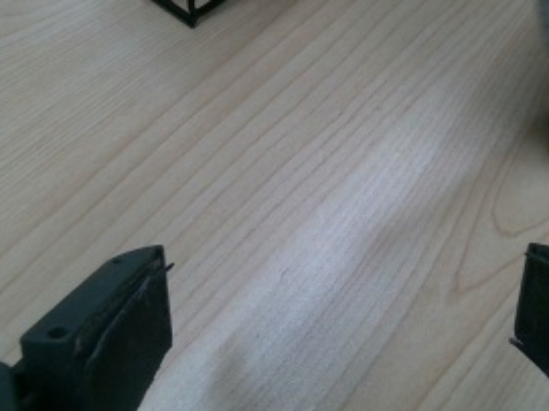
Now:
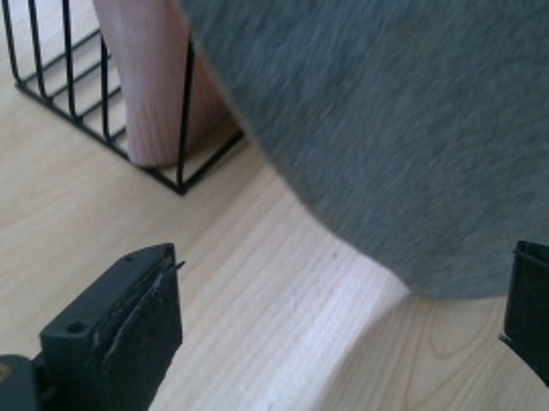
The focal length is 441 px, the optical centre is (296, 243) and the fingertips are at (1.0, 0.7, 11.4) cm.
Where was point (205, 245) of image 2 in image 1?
[218, 84]
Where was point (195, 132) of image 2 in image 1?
out of view
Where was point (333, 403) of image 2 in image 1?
[365, 273]
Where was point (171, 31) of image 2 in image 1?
out of view
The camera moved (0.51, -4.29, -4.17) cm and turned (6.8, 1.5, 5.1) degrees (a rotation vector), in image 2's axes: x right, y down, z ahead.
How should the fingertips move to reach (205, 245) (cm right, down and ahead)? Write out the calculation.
Match in image 1: (218, 84)
Lens distortion: small
Without the rotation = (218, 84) rotated by (-6.8, -1.5, -5.1) degrees = (198, 148)
Parallax in y = 148 - 245 = -97 px
Pixels from centre = 148 - 243 = -95 px
Depth = (focal length * move down - pixels from centre * move ahead) / parallax = (441 * (-4.29) - (-95) * (-4.17)) / (-97) = (-1891.89 - 396.15) / (-97) = -2288.04 / (-97) = 23.6 cm
Right of the camera = (x - centre x) * depth / focal length = (205 - 296) * 23.6 / 441 = -4.9 cm
Down from the camera = (y - centre y) * depth / focal length = (245 - 243) * 23.6 / 441 = 0.1 cm
From the fingertips = (right, down, depth) - fingertips = (-4.9, 0.1, 23.6) - (1.0, 0.7, 11.4) = (-5.9, -0.6, 12.2) cm
Between the fingers? no
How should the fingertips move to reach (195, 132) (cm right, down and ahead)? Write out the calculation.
Match in image 1: out of view, so can't triangulate
Estimated depth: about 25.8 cm
Right of the camera = (x - centre x) * depth / focal length = (195 - 296) * 25.8 / 441 = -5.9 cm
Down from the camera = (y - centre y) * depth / focal length = (132 - 243) * 25.8 / 441 = -6.5 cm
From the fingertips = (right, down, depth) - fingertips = (-5.9, -6.5, 25.8) - (1.0, 0.7, 11.4) = (-6.9, -7.2, 14.4) cm
Between the fingers? no
